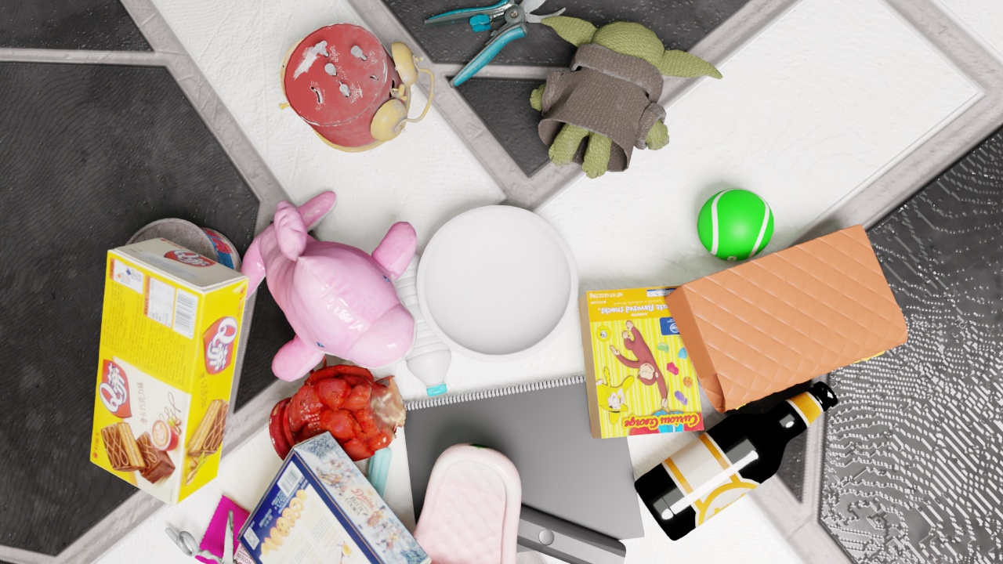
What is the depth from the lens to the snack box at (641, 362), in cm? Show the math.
Edges: (631, 288), (644, 434)
True size across the view: about 13.0 cm
Apparent size = sqrt((644 - 631)^2 + (434 - 288)^2) = 147 px
Focal length: about 720 px
Depth = focal length * true size / apparent size = 720 * 13.0 / 147 = 63.7 cm
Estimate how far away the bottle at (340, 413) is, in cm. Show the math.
Edges: (271, 411), (406, 411)
True size across the view: about 12.7 cm
Apparent size = 406 - 271 = 135 px
Depth = focal length * true size / apparent size = 720 * 12.7 / 135 = 67.7 cm
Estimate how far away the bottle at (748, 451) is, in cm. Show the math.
Edges: (651, 515), (833, 390)
True size across the view: about 18.7 cm
Apparent size = sqrt((833 - 651)^2 + (515 - 390)^2) = 221 px
Depth = focal length * true size / apparent size = 720 * 18.7 / 221 = 60.9 cm
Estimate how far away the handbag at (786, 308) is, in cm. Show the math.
Edges: (689, 357), (887, 280)
True size across the view: about 18.1 cm
Apparent size = sqrt((887 - 689)^2 + (357 - 280)^2) = 212 px
Depth = focal length * true size / apparent size = 720 * 18.1 / 212 = 61.5 cm
